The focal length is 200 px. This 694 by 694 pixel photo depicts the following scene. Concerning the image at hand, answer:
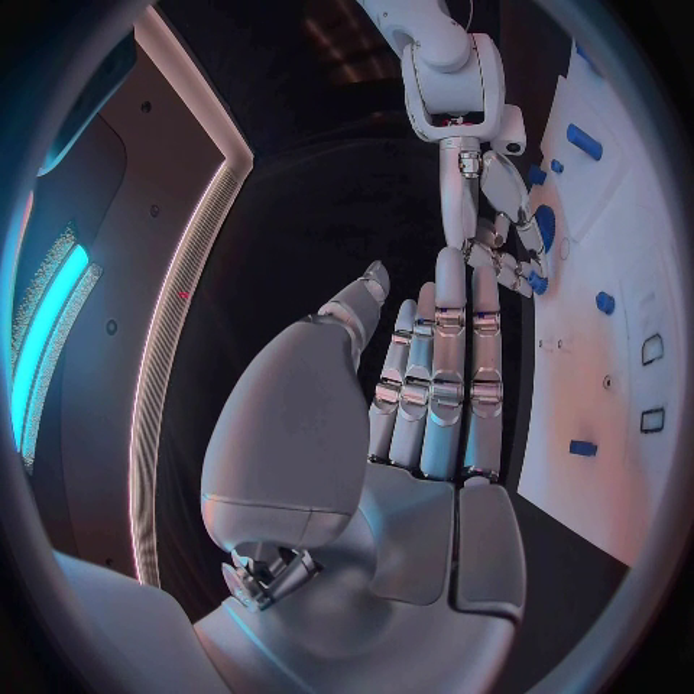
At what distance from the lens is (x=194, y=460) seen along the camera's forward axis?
73.9 cm

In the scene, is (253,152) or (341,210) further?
(253,152)

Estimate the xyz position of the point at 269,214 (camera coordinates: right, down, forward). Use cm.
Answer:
(-46.0, -59.8, 95.4)

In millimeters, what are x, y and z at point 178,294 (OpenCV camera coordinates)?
(-1169, -288, 1000)

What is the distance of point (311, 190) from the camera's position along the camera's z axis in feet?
2.813

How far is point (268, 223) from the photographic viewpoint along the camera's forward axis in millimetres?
932

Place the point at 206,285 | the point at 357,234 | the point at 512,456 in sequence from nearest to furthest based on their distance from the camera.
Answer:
the point at 512,456
the point at 357,234
the point at 206,285

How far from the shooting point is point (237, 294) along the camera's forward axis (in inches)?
33.98

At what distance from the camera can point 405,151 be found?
0.702m

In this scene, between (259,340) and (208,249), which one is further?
(208,249)

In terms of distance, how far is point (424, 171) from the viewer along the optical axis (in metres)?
0.631

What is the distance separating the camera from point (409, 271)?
1.777ft

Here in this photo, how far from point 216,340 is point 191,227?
0.801m

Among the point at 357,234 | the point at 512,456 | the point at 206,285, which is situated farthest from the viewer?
the point at 206,285

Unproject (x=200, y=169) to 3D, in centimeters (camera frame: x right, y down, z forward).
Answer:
(-113.9, -107.0, 97.6)

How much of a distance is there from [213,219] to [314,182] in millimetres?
898

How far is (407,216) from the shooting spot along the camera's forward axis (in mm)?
599

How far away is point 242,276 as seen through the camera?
0.889 metres

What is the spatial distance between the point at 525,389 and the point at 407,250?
44.9 cm

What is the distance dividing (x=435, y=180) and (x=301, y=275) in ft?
1.968

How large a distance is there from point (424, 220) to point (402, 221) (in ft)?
0.240

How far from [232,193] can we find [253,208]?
473 mm

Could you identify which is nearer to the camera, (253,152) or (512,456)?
(512,456)
